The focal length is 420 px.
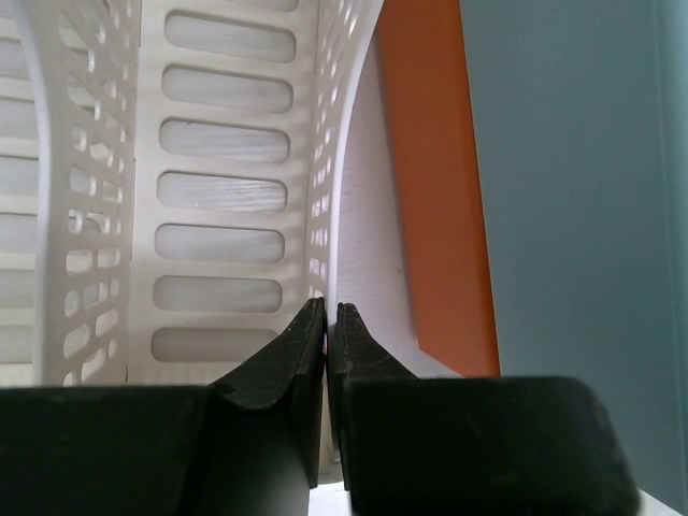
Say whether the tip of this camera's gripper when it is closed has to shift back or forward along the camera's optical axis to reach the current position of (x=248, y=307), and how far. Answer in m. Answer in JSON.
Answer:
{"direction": "forward", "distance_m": 0.044}

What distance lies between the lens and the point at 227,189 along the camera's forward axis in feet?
0.615

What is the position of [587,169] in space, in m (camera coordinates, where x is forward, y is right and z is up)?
(0.093, 0.053, 0.021)

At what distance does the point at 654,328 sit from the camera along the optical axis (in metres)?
0.083

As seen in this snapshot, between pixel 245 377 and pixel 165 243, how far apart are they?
0.122 meters

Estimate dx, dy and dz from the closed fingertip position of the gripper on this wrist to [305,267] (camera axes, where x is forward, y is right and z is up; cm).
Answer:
(4.5, -1.3, 1.5)

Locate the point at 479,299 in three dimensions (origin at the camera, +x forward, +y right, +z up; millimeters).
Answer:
(146, 46, -12)

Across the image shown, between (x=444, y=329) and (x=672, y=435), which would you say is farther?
(x=444, y=329)

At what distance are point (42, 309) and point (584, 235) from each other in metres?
0.143

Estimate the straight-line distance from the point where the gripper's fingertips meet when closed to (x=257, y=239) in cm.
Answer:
6.3

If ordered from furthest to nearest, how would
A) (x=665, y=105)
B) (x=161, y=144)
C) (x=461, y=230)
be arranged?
(x=161, y=144) > (x=461, y=230) > (x=665, y=105)

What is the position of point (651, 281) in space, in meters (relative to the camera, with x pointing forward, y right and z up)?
(0.082, 0.060, -0.003)

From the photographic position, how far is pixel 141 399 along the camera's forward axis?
0.033 m

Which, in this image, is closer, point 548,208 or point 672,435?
point 672,435

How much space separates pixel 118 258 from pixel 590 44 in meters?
0.169

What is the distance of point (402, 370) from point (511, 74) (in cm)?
8.4

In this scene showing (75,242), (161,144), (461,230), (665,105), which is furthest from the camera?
(161,144)

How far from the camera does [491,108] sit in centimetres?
12.4

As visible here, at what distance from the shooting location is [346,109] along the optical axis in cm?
12.4

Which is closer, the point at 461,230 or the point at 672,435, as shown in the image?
the point at 672,435

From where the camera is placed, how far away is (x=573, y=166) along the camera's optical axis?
96 millimetres

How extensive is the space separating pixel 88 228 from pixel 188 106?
0.233ft

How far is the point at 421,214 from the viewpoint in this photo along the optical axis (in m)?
0.186

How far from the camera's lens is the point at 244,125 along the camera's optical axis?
18.7cm

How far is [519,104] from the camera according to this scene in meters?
0.111

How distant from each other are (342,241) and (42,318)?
12.7 cm

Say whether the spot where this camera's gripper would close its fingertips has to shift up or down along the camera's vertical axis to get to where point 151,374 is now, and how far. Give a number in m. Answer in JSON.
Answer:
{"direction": "down", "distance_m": 0.032}
